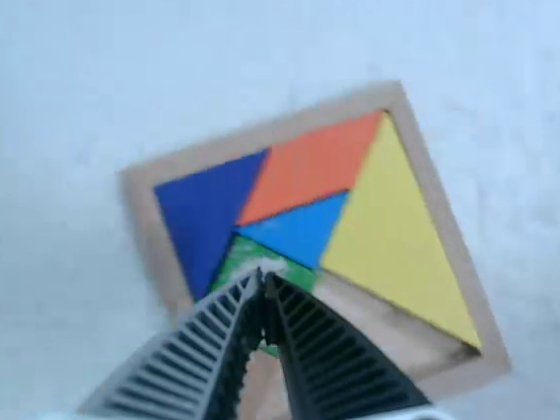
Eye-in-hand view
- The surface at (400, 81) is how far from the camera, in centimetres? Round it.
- The surface at (400, 81) sits about 19 cm away.
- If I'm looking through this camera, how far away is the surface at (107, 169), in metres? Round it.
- 0.19 m, roughly.
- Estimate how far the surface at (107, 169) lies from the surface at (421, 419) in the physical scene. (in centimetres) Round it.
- Roughly 16 cm.
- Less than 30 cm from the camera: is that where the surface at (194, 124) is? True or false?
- True.
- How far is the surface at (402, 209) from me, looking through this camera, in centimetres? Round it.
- 18 cm or so.
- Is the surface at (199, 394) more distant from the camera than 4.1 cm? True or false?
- True.
